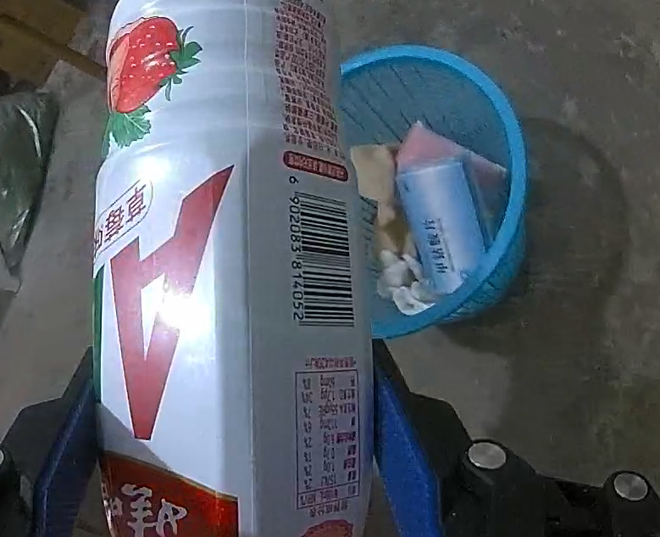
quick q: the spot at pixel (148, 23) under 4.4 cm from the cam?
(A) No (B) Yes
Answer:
(A) No
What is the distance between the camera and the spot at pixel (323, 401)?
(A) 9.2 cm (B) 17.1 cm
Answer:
(A) 9.2 cm
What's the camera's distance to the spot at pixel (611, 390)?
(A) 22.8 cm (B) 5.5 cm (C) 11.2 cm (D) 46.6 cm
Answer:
(D) 46.6 cm
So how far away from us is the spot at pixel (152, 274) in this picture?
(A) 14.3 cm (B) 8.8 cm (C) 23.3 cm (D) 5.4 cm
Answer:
(B) 8.8 cm
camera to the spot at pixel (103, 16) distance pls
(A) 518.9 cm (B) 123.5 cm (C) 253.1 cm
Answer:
(B) 123.5 cm
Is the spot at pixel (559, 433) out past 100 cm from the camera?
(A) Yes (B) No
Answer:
(B) No
